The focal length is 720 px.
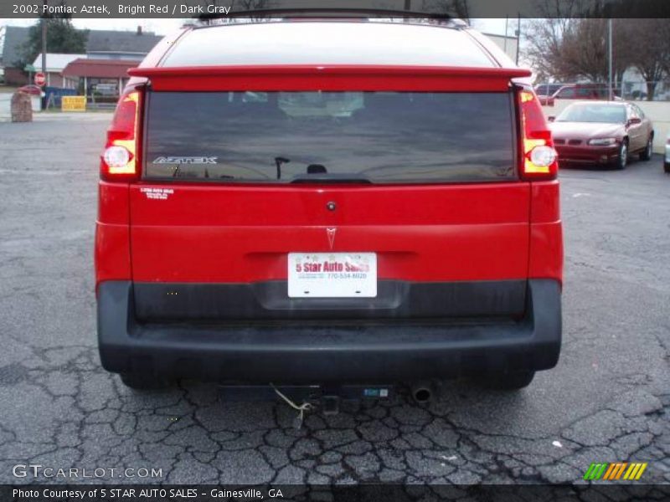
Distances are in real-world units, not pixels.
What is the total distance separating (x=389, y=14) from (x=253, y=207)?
2.03m

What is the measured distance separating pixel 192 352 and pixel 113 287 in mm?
445

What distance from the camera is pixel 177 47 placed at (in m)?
3.40

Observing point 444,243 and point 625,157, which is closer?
point 444,243

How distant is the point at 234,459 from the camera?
3201 millimetres

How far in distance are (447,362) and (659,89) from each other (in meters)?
27.3

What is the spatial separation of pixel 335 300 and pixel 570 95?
31952 millimetres

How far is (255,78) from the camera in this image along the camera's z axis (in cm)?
290

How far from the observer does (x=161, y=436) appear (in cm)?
341

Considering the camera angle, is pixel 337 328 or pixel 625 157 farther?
pixel 625 157

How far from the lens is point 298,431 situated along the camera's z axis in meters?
3.48

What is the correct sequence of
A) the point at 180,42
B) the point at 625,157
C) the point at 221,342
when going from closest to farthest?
the point at 221,342 → the point at 180,42 → the point at 625,157

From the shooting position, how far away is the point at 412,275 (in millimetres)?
2986

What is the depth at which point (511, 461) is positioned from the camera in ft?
10.5

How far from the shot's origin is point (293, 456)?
3.24m

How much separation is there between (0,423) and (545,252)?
8.82 ft

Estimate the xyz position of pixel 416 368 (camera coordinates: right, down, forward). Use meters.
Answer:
(0.33, 0.48, 2.94)

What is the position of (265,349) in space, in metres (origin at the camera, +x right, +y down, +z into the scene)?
(-0.28, 0.39, 2.88)

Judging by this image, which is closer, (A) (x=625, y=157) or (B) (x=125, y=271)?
(B) (x=125, y=271)

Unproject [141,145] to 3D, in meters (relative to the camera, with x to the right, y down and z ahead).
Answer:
(-0.80, -0.44, 2.97)

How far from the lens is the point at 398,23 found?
4031 millimetres

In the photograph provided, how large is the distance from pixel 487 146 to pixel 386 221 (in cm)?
53

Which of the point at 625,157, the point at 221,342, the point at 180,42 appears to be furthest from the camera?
the point at 625,157
